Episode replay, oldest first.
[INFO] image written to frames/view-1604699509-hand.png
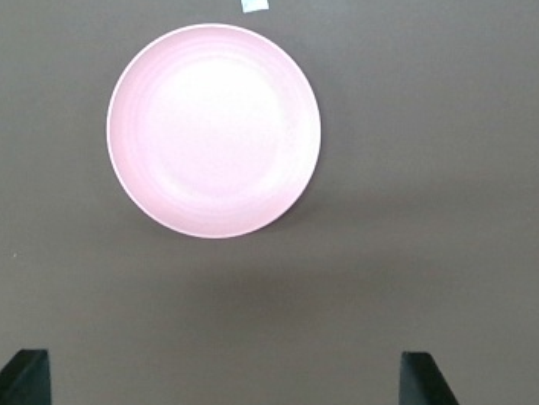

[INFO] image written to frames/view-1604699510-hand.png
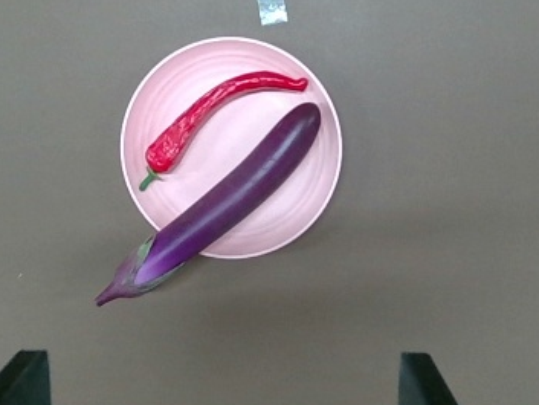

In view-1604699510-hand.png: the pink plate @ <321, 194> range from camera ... 52.9 centimetres
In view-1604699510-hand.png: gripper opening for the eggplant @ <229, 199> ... 3.5 centimetres
